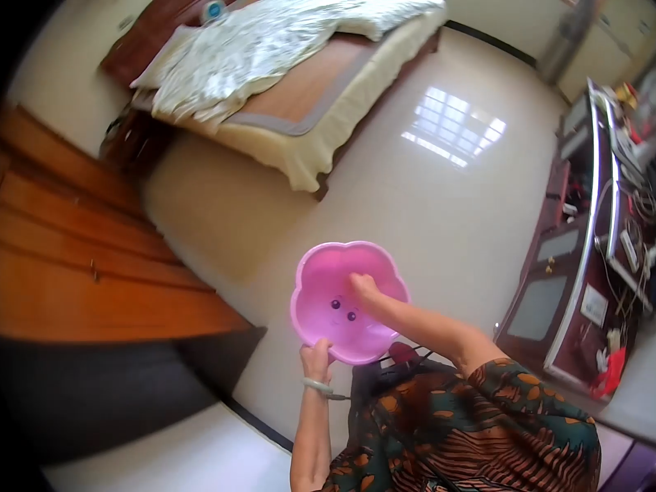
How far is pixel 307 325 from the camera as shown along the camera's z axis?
1.876 ft

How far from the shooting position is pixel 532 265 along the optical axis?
0.938 metres

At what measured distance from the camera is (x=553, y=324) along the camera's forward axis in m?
0.590

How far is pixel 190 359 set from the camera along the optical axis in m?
1.065

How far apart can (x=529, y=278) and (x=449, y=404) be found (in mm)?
1041

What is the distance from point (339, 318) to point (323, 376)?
0.192m

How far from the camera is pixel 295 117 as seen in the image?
0.902 m

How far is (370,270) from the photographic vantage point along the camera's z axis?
581 millimetres

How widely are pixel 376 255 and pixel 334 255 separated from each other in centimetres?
9.7

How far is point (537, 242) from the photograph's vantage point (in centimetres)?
99.1

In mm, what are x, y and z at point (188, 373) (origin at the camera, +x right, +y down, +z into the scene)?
(-745, 639, 1032)

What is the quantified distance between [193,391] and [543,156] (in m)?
2.697

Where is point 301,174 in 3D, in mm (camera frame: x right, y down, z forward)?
(-121, -315, 1079)

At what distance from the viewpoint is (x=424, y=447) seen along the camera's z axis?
190 millimetres

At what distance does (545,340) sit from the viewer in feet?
1.938

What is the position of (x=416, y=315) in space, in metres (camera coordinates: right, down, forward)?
(0.146, 0.116, 0.392)

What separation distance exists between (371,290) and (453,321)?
0.203 meters

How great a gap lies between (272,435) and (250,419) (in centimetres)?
16.4
